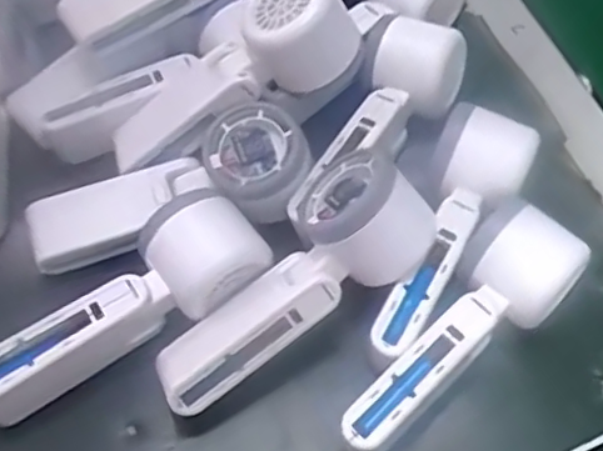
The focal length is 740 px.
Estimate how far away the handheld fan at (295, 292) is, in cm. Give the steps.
Edge pixels: (166, 400), (425, 201)
Physical size ≈ 17.2 cm
Size in the image = √((425 - 166)² + (400 - 201)²) = 327 px
Distance = focal length · physical size / size in the image = 740 · 17.2 / 327 = 38.9 cm
